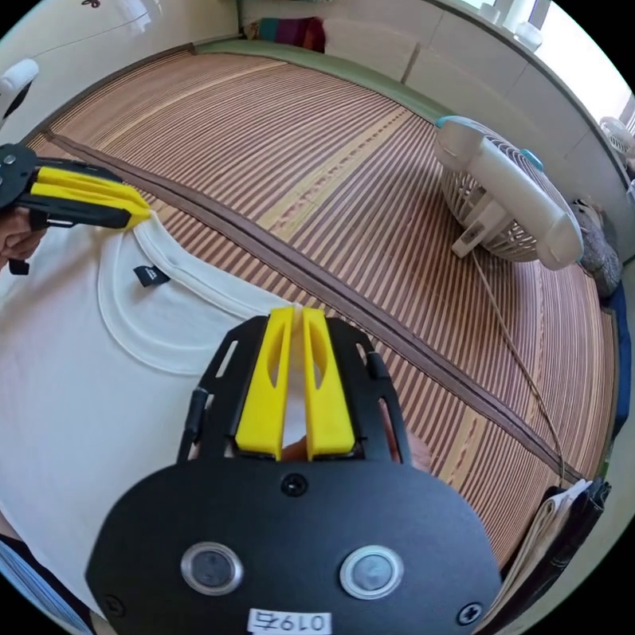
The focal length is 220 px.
Estimate the distance between the camera and the point at x=279, y=120. I need it in centimeters. Digits only.
35.4
Estimate the distance between the camera and the point at x=175, y=343. I need it in centimeters. Digits only.
19.0
Estimate the distance between the camera and the point at x=222, y=197. I need it in centimeters. Digits only.
26.3
Estimate the distance between the camera and the point at x=329, y=245. I need it in centimeters. Digits only.
27.6
